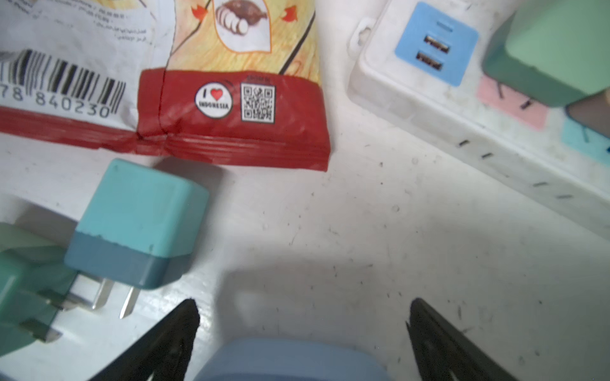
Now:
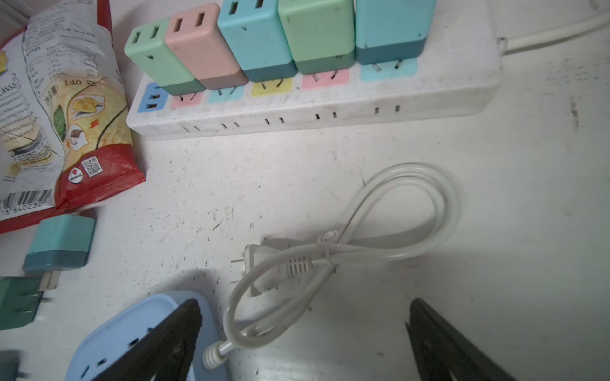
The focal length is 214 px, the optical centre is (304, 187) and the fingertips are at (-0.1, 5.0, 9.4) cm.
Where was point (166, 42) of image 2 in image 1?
out of view
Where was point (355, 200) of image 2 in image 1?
out of view
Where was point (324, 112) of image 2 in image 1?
out of view
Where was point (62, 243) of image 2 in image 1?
[172, 243]
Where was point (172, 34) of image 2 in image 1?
out of view
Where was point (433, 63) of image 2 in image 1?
out of view
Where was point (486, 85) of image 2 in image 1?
out of view
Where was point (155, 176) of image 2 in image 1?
[345, 172]
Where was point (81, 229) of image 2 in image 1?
[195, 212]
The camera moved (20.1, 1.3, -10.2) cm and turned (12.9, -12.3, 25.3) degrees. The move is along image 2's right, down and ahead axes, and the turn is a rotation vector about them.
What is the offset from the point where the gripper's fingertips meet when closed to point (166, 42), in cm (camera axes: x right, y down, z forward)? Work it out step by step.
Same point in image 1: out of view, so can't triangulate
Depth ≈ 14.9 cm
Right of the camera ≈ -9.6 cm
Down from the camera ≈ -9.5 cm
From the fingertips = (right, down, depth) − fingertips = (-9.6, -9.5, 14.9) − (-0.1, 5.0, 9.4) = (-9.5, -14.5, 5.5) cm
Is that point where the fingertips would close? no
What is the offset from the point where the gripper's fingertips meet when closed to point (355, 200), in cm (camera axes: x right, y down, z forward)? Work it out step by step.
Same point in image 1: out of view, so can't triangulate
Depth ≈ 15.1 cm
Right of the camera = (x − centre x) × depth / focal length = (355 − 304) × 15.1 / 214 = 3.6 cm
Down from the camera = (y − centre y) × depth / focal length = (200 − 187) × 15.1 / 214 = 0.9 cm
From the fingertips = (right, down, depth) − fingertips = (3.6, 0.9, 15.1) − (-0.1, 5.0, 9.4) = (3.7, -4.1, 5.7) cm
Is that point where the fingertips would close? no
